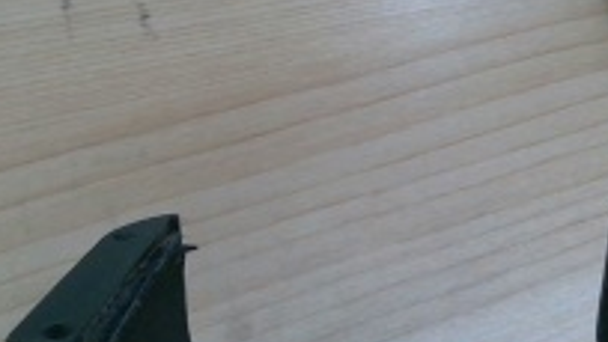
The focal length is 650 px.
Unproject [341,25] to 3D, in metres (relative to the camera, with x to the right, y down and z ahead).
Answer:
(0.011, -0.043, 0.197)

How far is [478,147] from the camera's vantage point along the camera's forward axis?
173mm

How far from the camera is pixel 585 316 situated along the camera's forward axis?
14.6 centimetres

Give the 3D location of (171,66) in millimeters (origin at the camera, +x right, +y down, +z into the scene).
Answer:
(-37, -29, 185)

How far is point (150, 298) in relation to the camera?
0.085 m

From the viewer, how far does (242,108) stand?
0.581 feet

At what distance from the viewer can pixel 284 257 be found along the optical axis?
0.152 m

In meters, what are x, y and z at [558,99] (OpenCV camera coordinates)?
(0.073, -0.020, 0.184)

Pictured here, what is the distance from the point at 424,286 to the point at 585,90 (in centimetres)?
8.3

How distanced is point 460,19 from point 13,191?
136 millimetres

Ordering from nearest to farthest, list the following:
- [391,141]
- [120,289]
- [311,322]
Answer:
1. [120,289]
2. [311,322]
3. [391,141]

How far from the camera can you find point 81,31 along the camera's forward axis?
0.628ft

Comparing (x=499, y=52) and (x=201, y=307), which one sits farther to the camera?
(x=499, y=52)

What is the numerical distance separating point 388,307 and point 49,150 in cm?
9.4

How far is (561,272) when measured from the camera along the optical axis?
0.499 feet

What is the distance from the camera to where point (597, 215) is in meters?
0.162

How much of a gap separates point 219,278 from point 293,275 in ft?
0.056

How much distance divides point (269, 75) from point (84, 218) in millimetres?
64

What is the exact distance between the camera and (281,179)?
0.164 m

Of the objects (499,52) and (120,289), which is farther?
(499,52)

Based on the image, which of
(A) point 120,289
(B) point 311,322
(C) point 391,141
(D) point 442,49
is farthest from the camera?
(D) point 442,49

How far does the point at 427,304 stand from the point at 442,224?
0.88 inches

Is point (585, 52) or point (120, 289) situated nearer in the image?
point (120, 289)
